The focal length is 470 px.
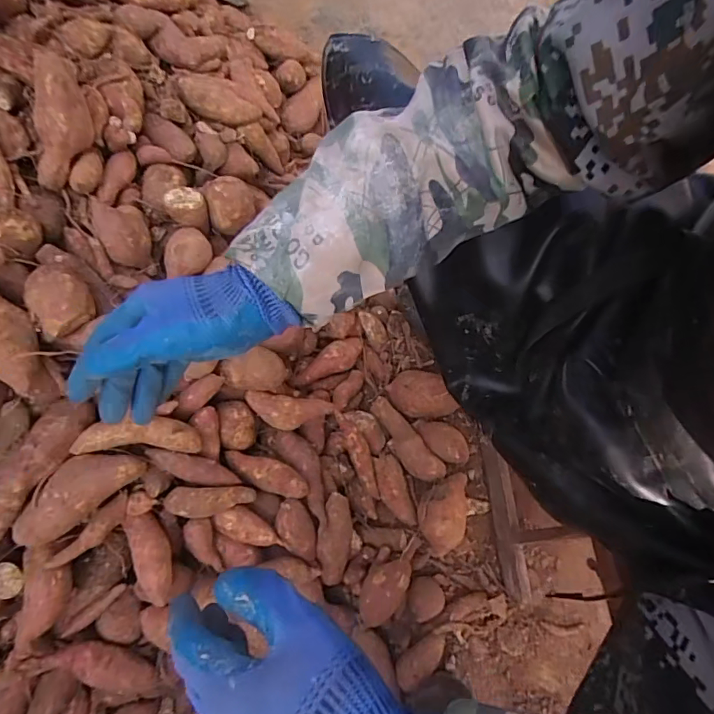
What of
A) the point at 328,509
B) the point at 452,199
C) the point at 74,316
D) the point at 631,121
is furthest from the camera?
the point at 328,509

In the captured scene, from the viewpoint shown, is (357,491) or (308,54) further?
(308,54)

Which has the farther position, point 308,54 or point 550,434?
point 308,54

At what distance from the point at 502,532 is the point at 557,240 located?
47.6cm

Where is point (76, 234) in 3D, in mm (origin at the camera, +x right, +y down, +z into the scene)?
(-340, -149, 577)

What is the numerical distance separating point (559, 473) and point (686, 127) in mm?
278

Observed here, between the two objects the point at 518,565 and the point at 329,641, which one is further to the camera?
the point at 518,565

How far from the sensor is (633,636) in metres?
0.359

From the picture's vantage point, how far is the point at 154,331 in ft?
1.022

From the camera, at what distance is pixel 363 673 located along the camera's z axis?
229 mm

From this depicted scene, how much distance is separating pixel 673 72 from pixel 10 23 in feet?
2.529

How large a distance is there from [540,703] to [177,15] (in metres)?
1.178

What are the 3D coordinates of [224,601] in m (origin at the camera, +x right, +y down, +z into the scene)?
(-0.076, 0.139, 0.271)

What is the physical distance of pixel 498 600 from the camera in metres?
0.657

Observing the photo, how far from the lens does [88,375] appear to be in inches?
12.41

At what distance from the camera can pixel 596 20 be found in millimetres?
240

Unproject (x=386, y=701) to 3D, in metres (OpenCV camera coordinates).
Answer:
(0.014, 0.161, 0.221)

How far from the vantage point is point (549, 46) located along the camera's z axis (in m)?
0.264

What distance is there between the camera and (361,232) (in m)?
0.318

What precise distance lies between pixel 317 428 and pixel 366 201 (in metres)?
0.462

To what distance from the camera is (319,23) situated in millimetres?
1267

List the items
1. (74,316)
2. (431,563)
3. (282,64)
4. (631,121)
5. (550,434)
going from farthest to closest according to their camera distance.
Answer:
(282,64) > (431,563) > (74,316) > (550,434) > (631,121)

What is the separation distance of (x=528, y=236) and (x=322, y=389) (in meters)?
0.445
